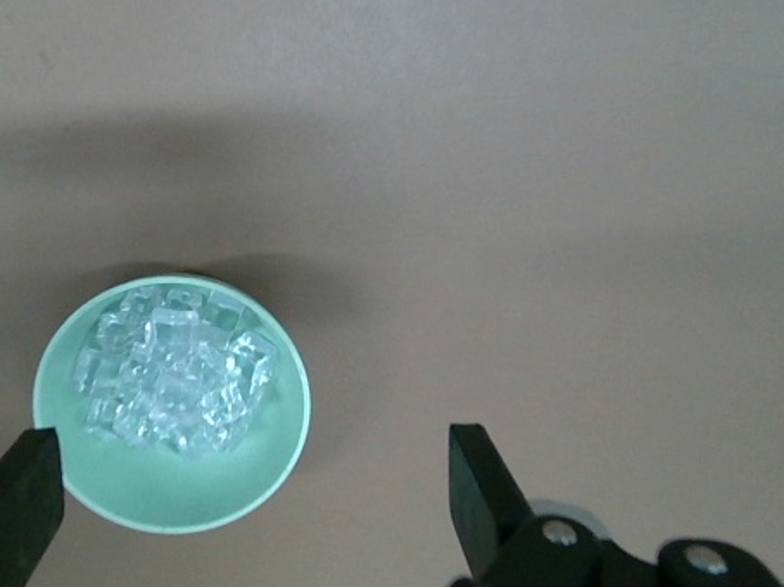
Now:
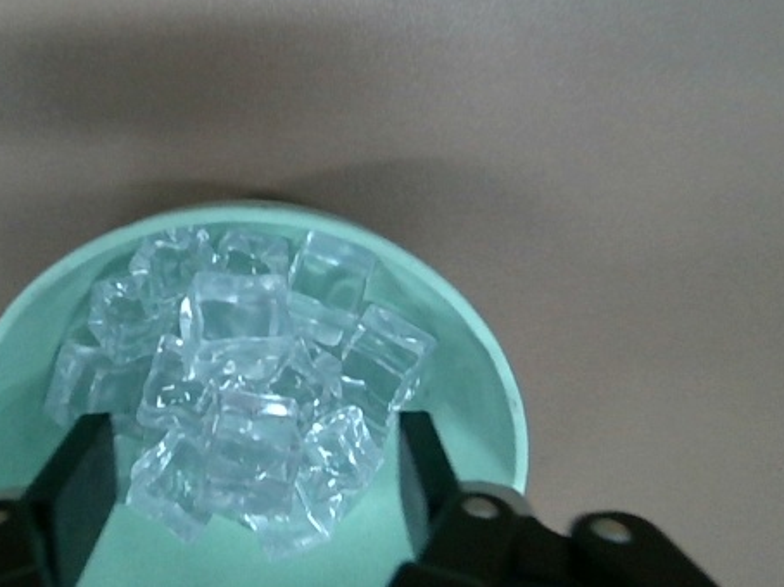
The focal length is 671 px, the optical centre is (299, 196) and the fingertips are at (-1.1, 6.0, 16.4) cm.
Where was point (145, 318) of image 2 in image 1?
[127, 333]
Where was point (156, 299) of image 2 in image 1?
[133, 323]
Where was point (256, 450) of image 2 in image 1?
[181, 401]
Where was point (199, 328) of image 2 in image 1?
[154, 337]
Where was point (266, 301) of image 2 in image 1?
[189, 324]
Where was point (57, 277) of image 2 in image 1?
[81, 313]
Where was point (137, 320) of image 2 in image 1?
[122, 334]
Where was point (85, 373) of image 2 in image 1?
[94, 363]
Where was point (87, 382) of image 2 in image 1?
[95, 367]
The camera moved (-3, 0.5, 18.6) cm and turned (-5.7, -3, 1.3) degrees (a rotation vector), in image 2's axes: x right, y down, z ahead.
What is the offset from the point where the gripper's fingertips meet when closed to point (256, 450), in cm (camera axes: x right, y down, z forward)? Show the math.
In image 1: (181, 401)
Lens distortion: small
Corrected for the turn = (181, 401) rotated by (5.7, 3, -1.3) degrees = (223, 331)
Disparity in y = 331 - 450 = -119 px
Pixels from centre = 331 - 196 = 135 px
Depth = (focal length * move down - pixels from centre * move ahead) / disparity = (671 * 0.5 - 135 * 18.6) / (-119) = (335.5 - 2511) / (-119) = -2175.5 / (-119) = 18.3 cm
Right of the camera = (x - centre x) * depth / focal length = (256 - 299) * 18.3 / 671 = -1.2 cm
Down from the camera = (y - centre y) * depth / focal length = (450 - 196) * 18.3 / 671 = 6.9 cm
From the fingertips = (right, down, depth) - fingertips = (-1.2, 6.9, 18.3) - (-1.1, 6.0, 16.4) = (-0.1, 0.9, 1.9) cm
Is that point where the fingertips would close? no
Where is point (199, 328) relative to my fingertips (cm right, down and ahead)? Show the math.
In image 1: (154, 337)
Lens distortion: small
Corrected for the turn = (154, 337) rotated by (5.7, 3, -1.3) degrees = (195, 270)
Disparity in y = 270 - 328 = -58 px
Pixels from centre = 270 - 196 = 74 px
Depth = (focal length * move down - pixels from centre * move ahead) / disparity = (671 * 0.5 - 74 * 18.6) / (-58) = (335.5 - 1376.4) / (-58) = -1040.9 / (-58) = 17.9 cm
Right of the camera = (x - centre x) * depth / focal length = (199 - 299) * 17.9 / 671 = -2.7 cm
Down from the camera = (y - centre y) * depth / focal length = (328 - 196) * 17.9 / 671 = 3.5 cm
From the fingertips = (right, down, depth) - fingertips = (-2.7, 3.5, 17.9) - (-1.1, 6.0, 16.4) = (-1.6, -2.5, 1.5) cm
Is that point where the fingertips would close? no
